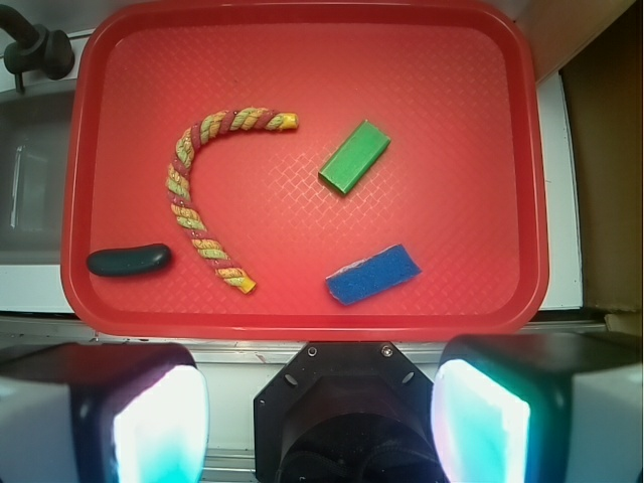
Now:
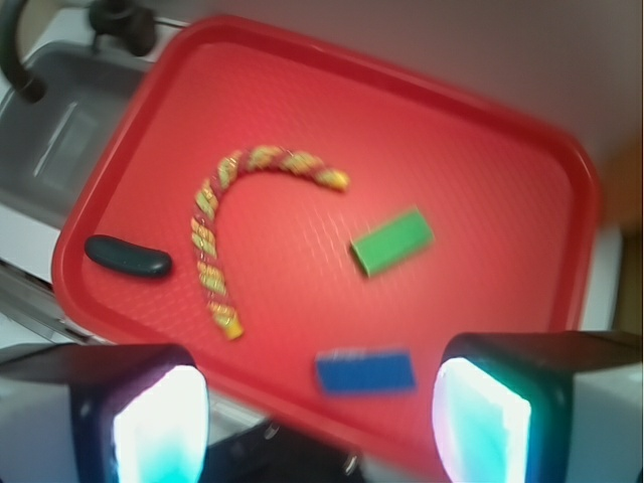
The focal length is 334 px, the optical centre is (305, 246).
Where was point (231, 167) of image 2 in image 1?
[187, 145]
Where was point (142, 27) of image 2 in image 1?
[56, 50]
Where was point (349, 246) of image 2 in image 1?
[318, 175]
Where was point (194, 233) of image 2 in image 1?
[179, 217]
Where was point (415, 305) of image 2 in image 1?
[394, 205]
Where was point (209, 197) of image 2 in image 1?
[178, 180]
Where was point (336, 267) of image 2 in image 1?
[314, 198]
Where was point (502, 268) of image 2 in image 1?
[459, 144]
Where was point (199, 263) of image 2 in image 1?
[194, 240]
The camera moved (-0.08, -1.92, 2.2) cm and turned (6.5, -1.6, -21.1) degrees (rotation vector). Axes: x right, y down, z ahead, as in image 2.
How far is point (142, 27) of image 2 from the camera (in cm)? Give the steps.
In image 1: (56, 50)
Lens distortion: too large to triangulate
Depth by eye: about 30.0 cm
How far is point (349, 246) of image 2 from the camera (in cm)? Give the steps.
In image 1: (318, 175)
Lens distortion: small
Corrected for the turn = (318, 175) rotated by (-6.5, 1.6, 21.1) degrees = (344, 224)
Shift in y = 224 - 246 = -22 px
Pixels from centre = 224 - 246 = -22 px
Depth = (focal length * move down - pixels from centre * move ahead) / shift = (334 * (-1.92) - (-22) * 2.2) / (-22) = (-641.28 - (-48.4)) / (-22) = -592.88 / (-22) = 26.9 cm
